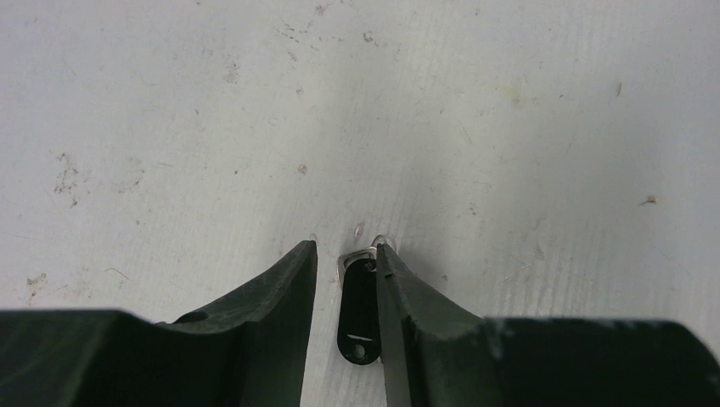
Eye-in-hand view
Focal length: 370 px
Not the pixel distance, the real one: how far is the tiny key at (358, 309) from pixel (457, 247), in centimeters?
Approximately 5.4 cm.

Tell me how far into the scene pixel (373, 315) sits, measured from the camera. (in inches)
Maybe 6.6 in.

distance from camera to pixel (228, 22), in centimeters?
Pixel (228, 22) sits about 21.7 cm away.

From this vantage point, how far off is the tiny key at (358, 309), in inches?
I'd estimate 6.7 in.

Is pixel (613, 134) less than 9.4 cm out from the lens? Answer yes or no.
no

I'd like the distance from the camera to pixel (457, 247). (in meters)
About 0.168 m from the camera.

